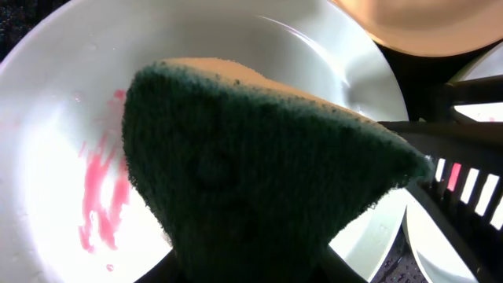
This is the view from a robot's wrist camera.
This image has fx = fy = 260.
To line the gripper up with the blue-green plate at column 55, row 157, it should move 82 millimeters left and 20 millimeters up.
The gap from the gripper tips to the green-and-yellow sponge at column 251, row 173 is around 51 millimeters.
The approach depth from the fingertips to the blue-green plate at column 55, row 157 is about 21 millimeters.
